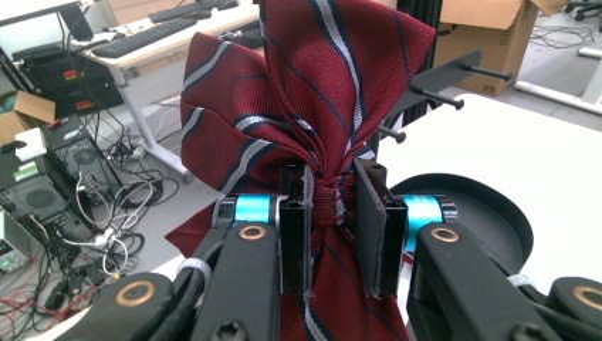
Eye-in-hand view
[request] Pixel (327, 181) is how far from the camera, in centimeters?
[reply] 9.9cm.
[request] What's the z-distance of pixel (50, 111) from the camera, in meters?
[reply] 2.010m.
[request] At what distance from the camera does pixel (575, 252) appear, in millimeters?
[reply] 319mm.
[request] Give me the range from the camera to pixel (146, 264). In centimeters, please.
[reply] 119.7cm.
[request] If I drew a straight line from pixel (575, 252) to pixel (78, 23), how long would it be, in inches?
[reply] 66.7in.
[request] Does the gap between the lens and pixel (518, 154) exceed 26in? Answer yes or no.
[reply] No.
